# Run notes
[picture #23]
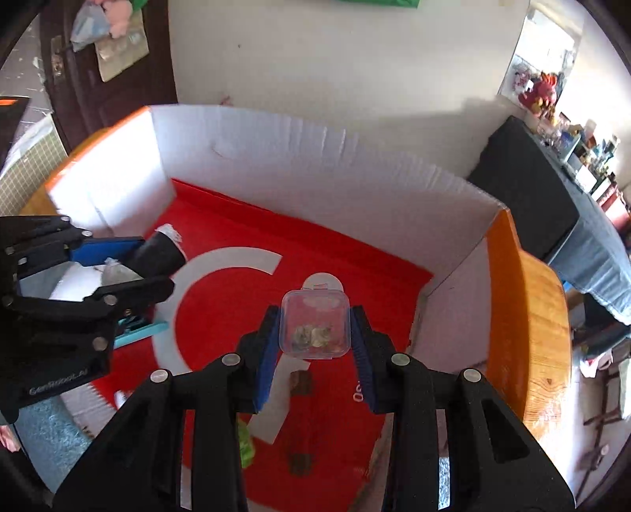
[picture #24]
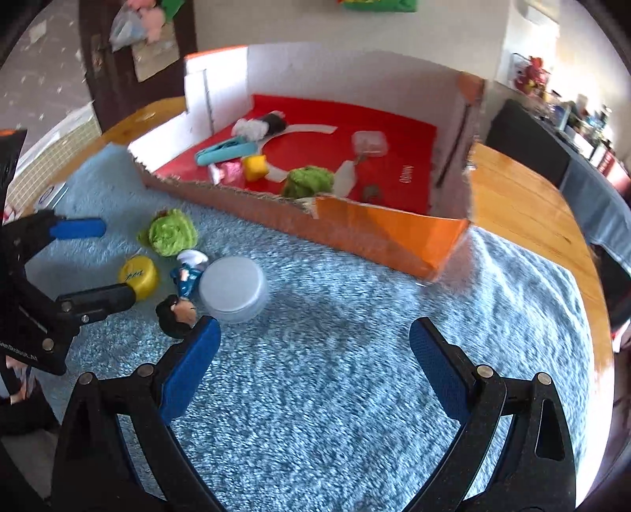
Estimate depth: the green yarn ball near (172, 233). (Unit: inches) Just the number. 5.1
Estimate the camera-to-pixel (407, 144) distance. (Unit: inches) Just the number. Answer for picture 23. 41.6
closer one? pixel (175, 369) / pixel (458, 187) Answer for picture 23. pixel (458, 187)
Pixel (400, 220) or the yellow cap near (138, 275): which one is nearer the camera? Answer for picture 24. pixel (400, 220)
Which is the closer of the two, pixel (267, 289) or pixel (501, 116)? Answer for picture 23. pixel (267, 289)
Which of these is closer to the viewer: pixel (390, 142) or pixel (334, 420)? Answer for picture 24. pixel (334, 420)
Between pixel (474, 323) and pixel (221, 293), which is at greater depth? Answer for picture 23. pixel (221, 293)
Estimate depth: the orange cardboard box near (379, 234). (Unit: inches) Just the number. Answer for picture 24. 4.5
